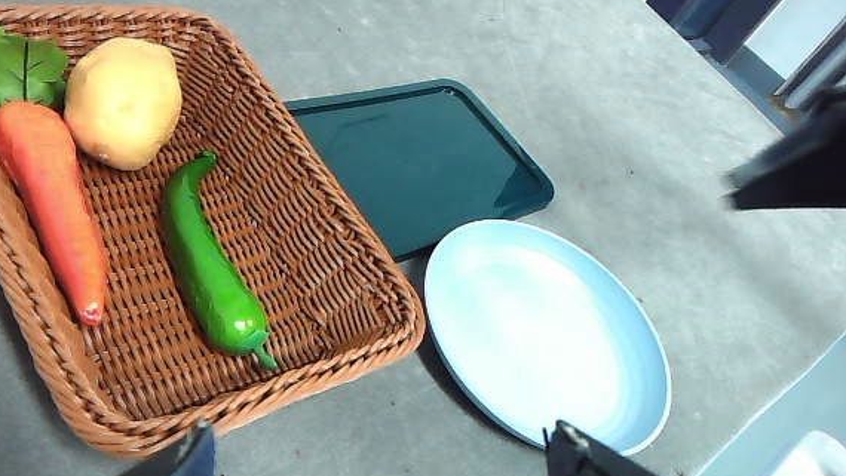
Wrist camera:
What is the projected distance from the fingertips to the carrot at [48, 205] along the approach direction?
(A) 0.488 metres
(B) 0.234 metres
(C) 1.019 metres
(B) 0.234 metres
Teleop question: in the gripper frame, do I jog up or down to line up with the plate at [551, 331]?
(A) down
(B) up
(A) down
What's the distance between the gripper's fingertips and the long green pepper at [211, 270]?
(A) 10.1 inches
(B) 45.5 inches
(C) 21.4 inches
(A) 10.1 inches
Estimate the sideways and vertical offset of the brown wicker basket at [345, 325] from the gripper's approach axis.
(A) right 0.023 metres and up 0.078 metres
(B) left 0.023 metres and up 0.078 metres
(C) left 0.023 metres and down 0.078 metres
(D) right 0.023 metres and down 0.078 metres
(C) left 0.023 metres and down 0.078 metres
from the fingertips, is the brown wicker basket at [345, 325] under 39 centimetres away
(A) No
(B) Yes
(B) Yes
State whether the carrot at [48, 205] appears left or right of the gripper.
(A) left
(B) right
(A) left
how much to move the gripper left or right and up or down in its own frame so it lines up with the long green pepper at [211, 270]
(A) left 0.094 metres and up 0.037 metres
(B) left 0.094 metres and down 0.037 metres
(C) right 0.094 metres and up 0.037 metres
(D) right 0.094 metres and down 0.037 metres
(B) left 0.094 metres and down 0.037 metres
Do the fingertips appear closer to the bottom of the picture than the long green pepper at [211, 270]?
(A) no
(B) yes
(B) yes
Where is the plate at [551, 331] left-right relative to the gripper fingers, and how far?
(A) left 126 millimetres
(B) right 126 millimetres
(B) right 126 millimetres
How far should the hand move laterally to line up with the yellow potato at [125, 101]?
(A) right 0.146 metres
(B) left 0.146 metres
(B) left 0.146 metres
